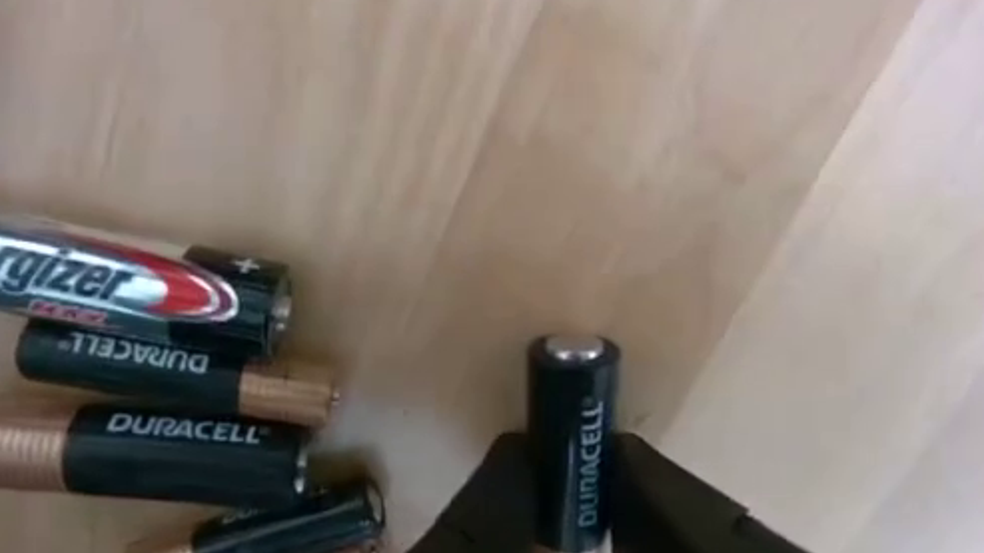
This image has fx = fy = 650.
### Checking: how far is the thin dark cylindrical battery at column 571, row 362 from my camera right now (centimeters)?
About 8.7 centimeters

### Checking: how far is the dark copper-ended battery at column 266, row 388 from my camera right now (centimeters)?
About 9.1 centimeters

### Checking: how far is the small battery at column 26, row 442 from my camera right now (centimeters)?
About 8.9 centimeters

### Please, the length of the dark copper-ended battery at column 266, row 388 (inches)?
About 1.7 inches

